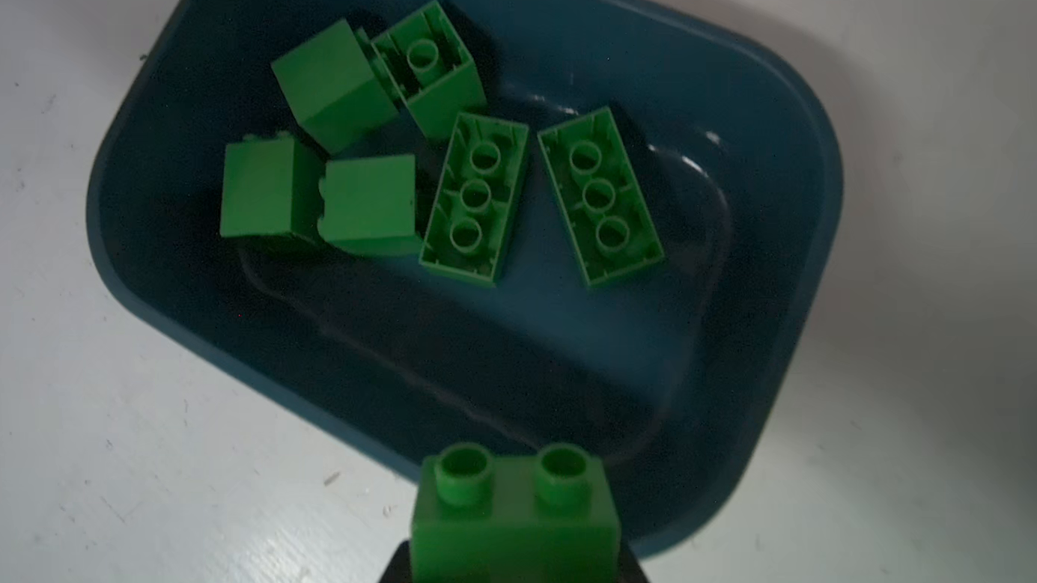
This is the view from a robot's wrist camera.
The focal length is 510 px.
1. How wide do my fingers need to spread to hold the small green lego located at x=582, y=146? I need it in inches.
1.3 inches
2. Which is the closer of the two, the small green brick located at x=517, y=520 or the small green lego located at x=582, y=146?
the small green brick
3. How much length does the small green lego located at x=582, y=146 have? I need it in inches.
2.6 inches
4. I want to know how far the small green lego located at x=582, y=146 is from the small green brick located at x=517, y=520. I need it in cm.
15.9 centimetres
